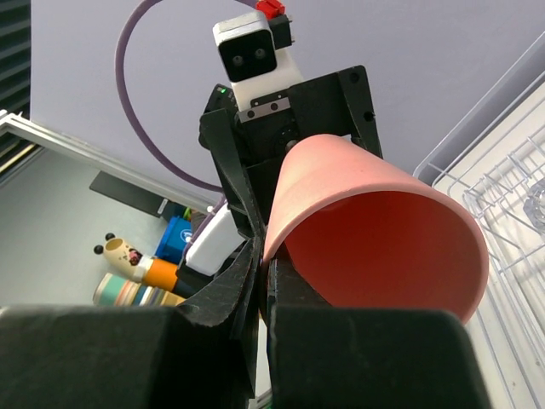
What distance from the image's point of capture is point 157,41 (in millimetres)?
627

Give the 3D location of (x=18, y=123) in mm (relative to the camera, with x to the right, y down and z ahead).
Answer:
(-618, -185, 782)

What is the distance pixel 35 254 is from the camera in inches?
106.94

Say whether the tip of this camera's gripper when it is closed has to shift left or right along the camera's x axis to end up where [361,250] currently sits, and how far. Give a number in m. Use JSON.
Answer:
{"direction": "right", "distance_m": 0.051}

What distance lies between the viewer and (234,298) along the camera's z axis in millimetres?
80

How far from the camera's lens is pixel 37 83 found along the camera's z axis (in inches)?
28.47

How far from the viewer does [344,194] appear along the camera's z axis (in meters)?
0.107

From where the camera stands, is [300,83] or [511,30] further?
[511,30]

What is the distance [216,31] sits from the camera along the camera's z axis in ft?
0.816

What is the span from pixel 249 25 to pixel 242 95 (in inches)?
2.08

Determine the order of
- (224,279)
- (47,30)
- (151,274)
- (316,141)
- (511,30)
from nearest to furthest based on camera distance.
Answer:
(224,279), (316,141), (511,30), (47,30), (151,274)

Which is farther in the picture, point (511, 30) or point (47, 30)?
point (47, 30)

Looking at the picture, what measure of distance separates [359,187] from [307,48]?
0.562 metres

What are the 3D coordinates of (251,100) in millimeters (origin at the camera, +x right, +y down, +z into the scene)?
(-23, -84, 274)

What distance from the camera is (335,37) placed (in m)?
0.581

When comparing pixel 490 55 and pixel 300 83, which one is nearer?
pixel 300 83

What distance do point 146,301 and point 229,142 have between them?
2744 millimetres

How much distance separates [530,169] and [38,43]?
3.019 feet

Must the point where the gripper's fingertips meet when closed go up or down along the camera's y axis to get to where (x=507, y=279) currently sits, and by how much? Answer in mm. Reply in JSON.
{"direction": "down", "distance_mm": 89}

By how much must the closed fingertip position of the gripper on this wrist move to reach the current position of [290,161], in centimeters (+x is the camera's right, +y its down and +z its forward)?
(1.2, -4.3, 5.3)

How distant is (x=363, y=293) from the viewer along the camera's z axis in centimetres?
16.5

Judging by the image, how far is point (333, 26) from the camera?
1.869 feet

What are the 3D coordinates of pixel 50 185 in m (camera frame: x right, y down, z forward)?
(-2.125, -0.157, 3.071)

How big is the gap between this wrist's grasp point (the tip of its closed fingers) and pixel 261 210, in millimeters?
130

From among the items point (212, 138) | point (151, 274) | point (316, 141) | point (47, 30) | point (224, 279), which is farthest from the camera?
point (151, 274)

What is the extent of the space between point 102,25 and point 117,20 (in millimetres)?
34

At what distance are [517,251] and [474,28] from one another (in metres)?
0.363
